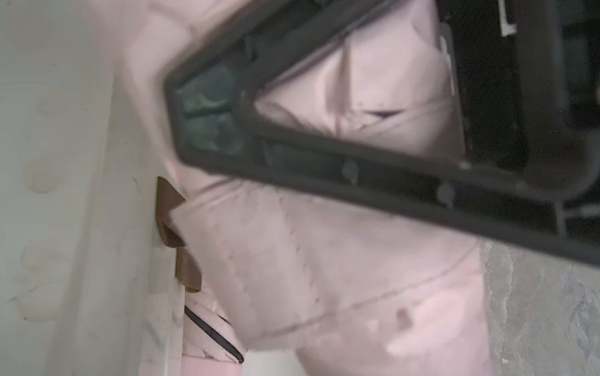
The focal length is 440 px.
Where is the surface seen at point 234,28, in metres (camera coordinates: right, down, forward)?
(-0.011, -0.025, 0.075)

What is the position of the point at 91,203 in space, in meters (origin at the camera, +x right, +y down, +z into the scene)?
(-0.074, 0.005, 0.169)

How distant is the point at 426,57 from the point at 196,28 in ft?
0.138

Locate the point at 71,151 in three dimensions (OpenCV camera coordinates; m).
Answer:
(-0.087, -0.013, 0.180)

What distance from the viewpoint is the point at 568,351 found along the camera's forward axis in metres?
0.428

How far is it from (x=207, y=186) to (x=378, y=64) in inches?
1.50

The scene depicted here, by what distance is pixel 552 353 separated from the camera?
42.6 centimetres

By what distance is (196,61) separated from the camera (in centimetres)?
7.7

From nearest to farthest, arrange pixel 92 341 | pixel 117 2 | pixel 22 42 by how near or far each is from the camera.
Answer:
pixel 117 2
pixel 92 341
pixel 22 42

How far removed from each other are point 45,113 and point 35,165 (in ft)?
0.071

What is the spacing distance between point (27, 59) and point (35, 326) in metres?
0.104

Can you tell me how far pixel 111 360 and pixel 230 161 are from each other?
0.316ft

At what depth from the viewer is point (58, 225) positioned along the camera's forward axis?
168 mm

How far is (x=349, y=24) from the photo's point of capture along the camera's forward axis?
0.072 meters

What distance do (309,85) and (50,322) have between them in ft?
0.413

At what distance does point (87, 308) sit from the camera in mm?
150

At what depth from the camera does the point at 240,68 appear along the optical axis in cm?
7.8

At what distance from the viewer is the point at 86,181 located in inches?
6.91

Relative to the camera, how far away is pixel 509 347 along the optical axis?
16.62 inches

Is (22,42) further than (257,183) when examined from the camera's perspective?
Yes

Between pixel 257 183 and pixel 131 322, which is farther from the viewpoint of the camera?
pixel 131 322

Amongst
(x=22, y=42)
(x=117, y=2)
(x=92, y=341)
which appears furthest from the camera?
(x=22, y=42)
